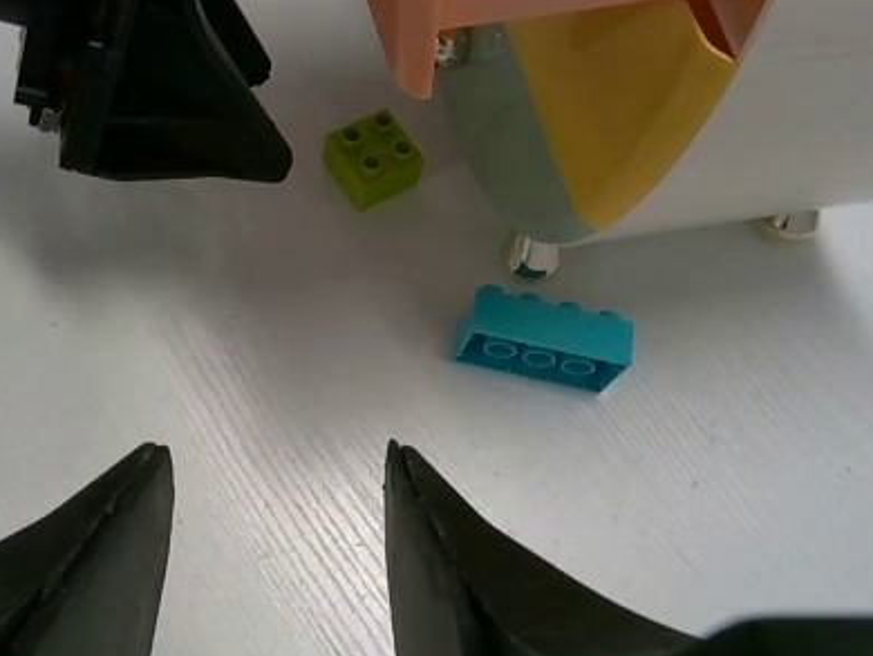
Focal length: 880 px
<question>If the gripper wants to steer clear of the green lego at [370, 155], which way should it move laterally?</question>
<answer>Left.</answer>
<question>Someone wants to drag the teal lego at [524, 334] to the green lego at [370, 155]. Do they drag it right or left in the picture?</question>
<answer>Left.</answer>
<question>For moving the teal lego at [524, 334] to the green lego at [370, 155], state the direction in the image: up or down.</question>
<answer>Up.</answer>
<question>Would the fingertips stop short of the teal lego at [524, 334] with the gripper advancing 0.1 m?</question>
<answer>Yep.</answer>
